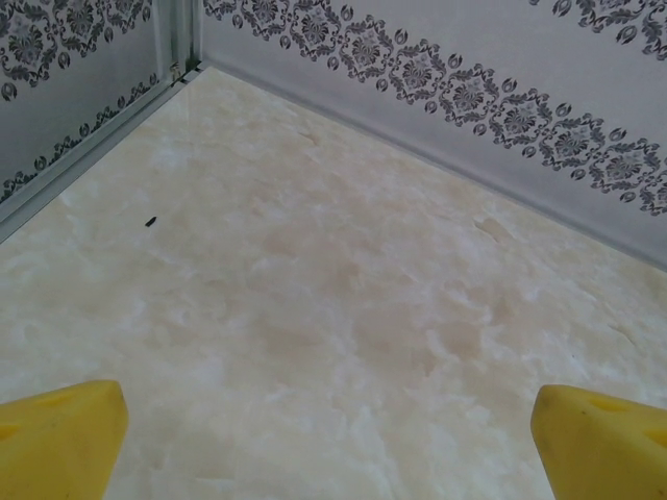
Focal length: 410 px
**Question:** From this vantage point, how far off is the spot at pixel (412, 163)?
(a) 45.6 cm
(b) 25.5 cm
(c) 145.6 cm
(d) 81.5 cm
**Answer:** (a) 45.6 cm

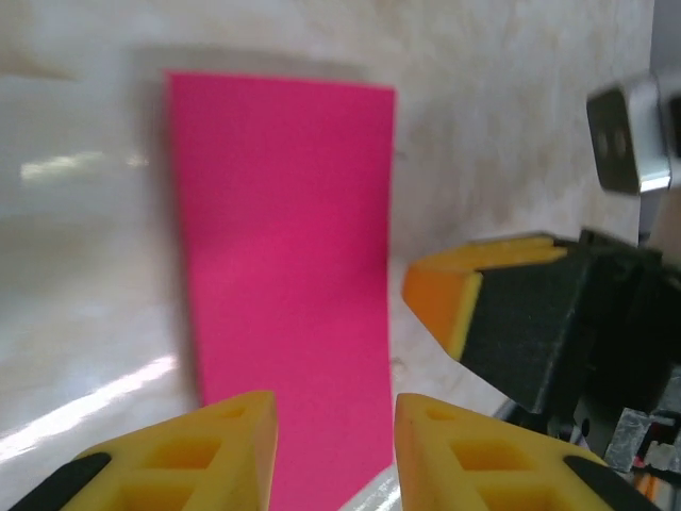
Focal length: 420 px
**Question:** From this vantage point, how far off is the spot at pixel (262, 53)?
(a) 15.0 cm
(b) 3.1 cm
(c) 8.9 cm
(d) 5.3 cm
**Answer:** (a) 15.0 cm

